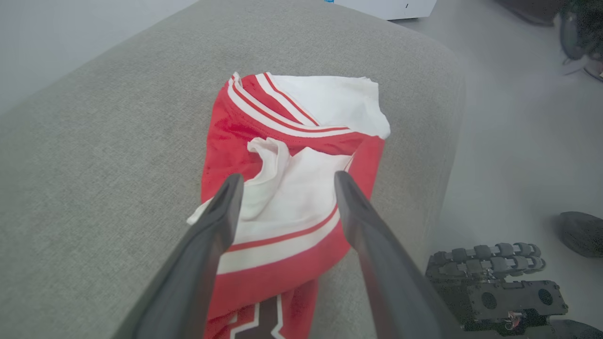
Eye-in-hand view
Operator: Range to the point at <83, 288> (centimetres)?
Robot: about 15.4cm
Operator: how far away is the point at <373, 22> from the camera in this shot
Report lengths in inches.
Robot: about 15.8in
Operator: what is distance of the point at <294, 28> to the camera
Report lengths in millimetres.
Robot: about 363mm
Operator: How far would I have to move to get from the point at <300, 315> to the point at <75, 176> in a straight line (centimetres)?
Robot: about 22.8cm
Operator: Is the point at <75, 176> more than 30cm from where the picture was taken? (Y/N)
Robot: N
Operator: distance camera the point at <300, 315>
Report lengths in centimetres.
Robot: about 14.1cm
